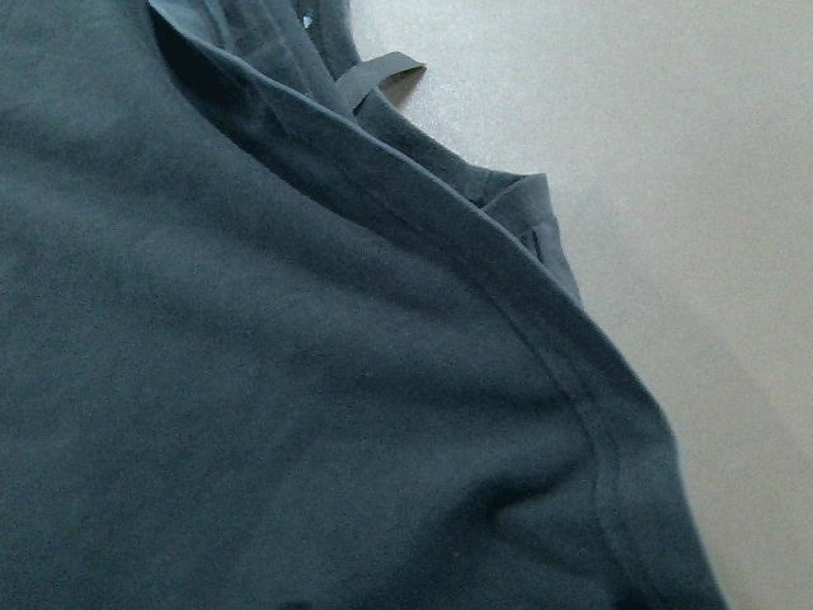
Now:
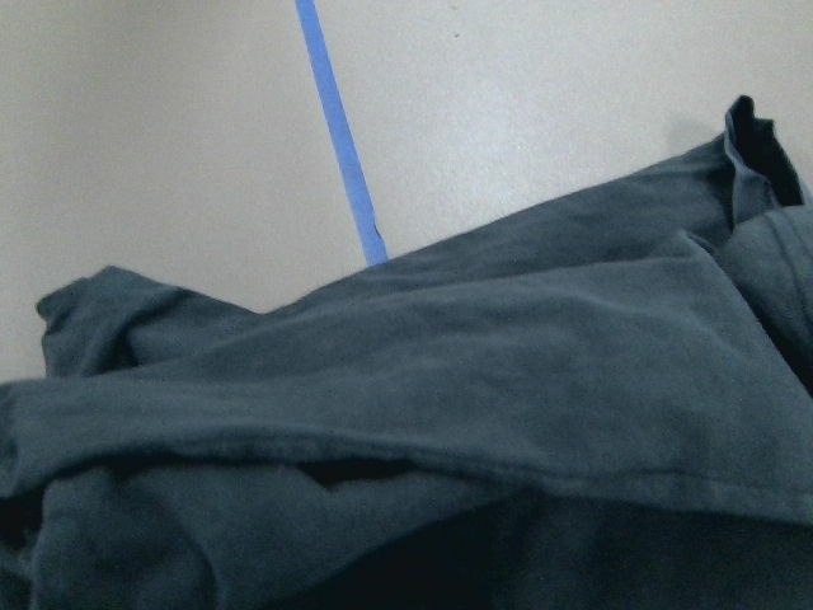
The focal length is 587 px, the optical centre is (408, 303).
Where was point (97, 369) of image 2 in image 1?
out of view
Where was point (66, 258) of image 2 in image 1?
out of view
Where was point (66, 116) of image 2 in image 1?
out of view
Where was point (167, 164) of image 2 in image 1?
out of view
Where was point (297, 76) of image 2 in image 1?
out of view
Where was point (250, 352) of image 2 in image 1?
out of view
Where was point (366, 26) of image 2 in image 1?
out of view
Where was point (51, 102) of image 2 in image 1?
out of view
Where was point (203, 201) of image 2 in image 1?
out of view
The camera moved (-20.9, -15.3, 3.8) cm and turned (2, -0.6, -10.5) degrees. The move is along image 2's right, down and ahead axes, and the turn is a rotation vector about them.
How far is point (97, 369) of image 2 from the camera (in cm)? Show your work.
Match in image 1: out of view, so can't triangulate
Estimated depth ~ 24.6 cm
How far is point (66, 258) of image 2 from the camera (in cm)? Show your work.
Match in image 1: out of view, so can't triangulate
Estimated depth ~ 27.6 cm
